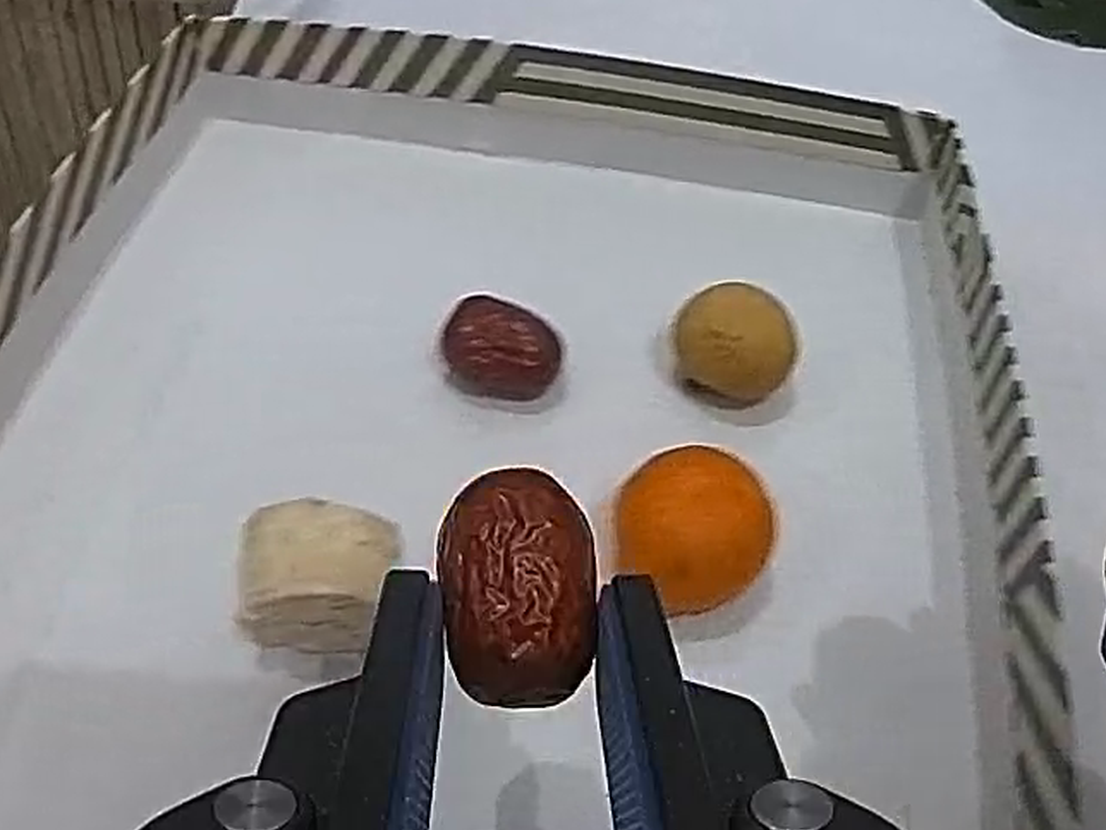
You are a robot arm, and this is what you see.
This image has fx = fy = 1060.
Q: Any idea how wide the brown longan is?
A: 30 millimetres
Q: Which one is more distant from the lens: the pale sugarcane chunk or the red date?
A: the red date
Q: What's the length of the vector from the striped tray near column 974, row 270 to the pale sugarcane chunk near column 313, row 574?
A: 167 millimetres
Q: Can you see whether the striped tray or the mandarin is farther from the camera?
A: the striped tray
